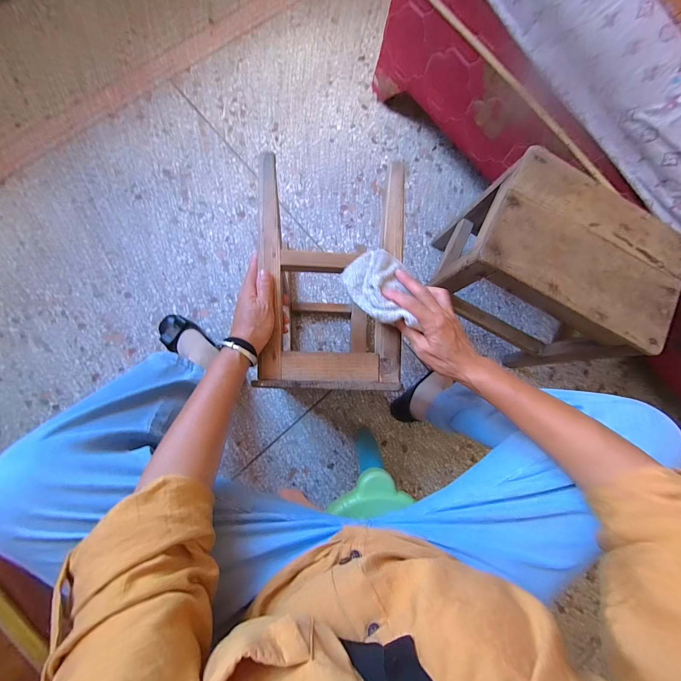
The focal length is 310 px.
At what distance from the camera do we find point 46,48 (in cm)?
76.3

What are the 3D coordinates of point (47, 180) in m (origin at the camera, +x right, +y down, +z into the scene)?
(-0.694, -0.380, 0.722)

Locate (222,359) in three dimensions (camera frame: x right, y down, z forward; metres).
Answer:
(-0.139, 0.022, 0.360)

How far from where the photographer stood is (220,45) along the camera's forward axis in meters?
0.82

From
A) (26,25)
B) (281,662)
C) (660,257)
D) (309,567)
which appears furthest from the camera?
(26,25)

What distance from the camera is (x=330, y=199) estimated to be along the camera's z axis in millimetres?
790

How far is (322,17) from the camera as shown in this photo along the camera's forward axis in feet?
2.81

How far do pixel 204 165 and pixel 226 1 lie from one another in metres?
0.49

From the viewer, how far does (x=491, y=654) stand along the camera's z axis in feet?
0.63

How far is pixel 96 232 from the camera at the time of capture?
2.348 ft

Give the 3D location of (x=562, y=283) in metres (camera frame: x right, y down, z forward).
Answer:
(0.323, -0.084, 0.445)

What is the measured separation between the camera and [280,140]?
79.7 cm

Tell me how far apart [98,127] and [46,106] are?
0.414 feet

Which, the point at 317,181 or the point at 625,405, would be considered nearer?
the point at 625,405

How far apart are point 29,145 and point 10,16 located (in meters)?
0.36

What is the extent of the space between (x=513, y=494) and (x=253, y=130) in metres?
0.95

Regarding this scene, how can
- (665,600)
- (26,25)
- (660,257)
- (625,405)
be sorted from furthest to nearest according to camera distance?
(26,25) → (660,257) → (625,405) → (665,600)

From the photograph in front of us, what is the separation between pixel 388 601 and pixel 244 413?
0.52m

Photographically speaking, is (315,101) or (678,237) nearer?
(678,237)

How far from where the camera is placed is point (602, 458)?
0.29 m

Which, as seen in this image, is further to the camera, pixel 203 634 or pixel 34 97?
pixel 34 97

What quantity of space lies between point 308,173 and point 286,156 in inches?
2.88

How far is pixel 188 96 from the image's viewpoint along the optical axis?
2.583ft
